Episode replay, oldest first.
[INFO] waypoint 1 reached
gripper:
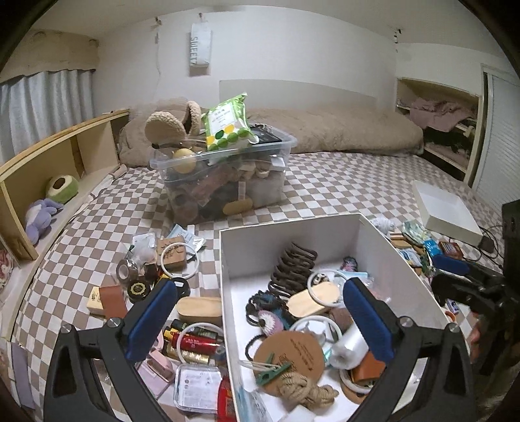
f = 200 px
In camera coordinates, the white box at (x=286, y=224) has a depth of 33 cm.
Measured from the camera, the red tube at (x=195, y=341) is 25 cm away.
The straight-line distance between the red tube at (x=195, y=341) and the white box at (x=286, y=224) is 24 cm.
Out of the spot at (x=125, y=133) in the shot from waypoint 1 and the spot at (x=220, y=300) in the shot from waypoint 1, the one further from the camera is the spot at (x=125, y=133) in the shot from waypoint 1.
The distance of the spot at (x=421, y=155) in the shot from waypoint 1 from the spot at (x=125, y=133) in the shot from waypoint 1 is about 191 cm.
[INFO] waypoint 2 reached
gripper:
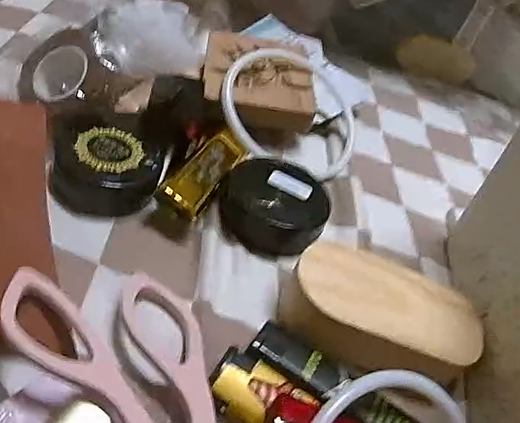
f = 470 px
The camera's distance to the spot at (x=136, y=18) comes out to 25 cm.
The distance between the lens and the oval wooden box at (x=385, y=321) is 17 cm.
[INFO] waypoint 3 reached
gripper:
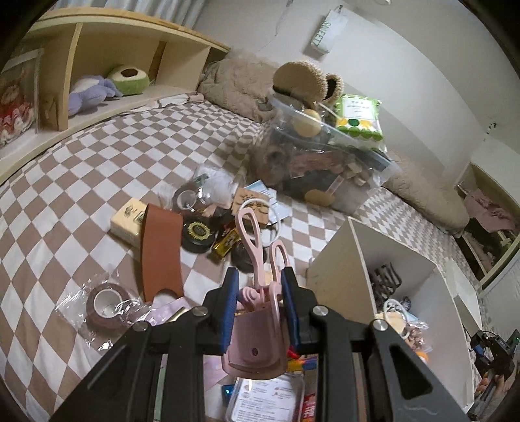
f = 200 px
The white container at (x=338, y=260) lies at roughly 23 cm from the camera.
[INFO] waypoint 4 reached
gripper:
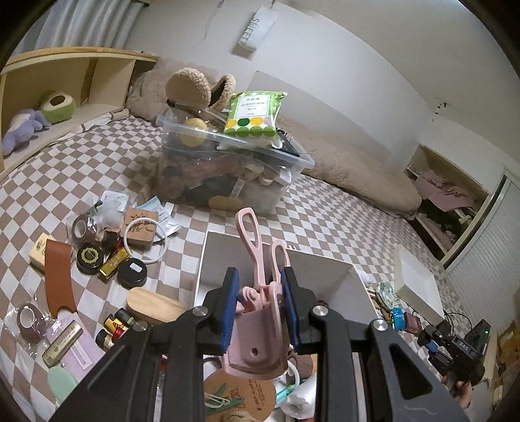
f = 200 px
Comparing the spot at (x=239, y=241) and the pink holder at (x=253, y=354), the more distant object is the spot at (x=239, y=241).
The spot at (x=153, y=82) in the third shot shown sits 72 cm from the camera.
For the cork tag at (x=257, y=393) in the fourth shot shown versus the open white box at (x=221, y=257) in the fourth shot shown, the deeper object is the open white box.
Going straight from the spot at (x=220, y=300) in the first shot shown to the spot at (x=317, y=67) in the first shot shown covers 143 cm.
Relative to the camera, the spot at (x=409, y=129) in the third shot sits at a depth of 95 cm.
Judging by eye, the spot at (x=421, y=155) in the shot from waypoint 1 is 104 cm from the camera.
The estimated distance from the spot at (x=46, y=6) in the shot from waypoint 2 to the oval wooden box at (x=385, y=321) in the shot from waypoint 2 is 33 cm.
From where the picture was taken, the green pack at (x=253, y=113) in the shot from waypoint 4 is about 37 cm away.
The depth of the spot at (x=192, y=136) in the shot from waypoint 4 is 35 cm.
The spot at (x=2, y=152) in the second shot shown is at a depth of 14 cm.
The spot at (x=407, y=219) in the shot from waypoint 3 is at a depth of 75 cm.
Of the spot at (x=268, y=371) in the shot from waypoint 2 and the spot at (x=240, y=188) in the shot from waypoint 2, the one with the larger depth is the spot at (x=240, y=188) in the shot from waypoint 2.
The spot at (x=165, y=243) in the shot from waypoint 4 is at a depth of 33 cm.
